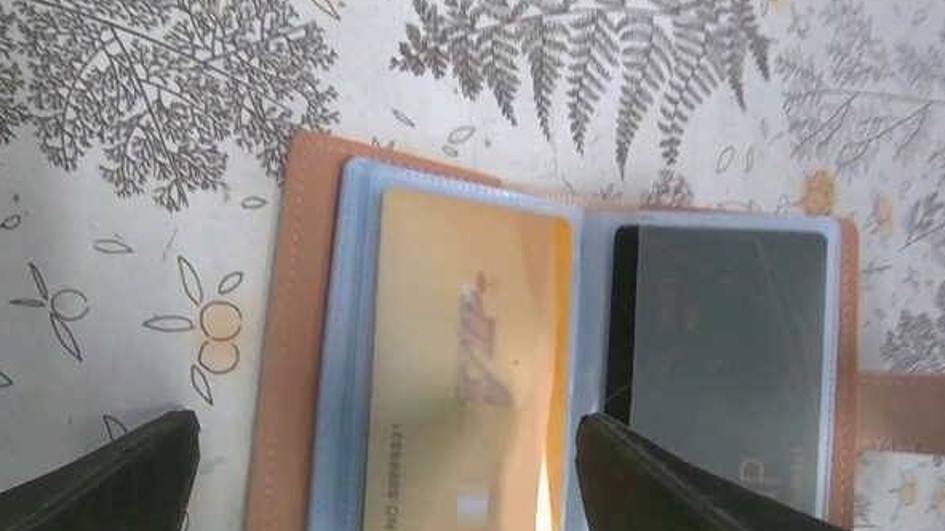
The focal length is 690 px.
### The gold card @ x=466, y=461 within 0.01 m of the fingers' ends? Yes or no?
No.

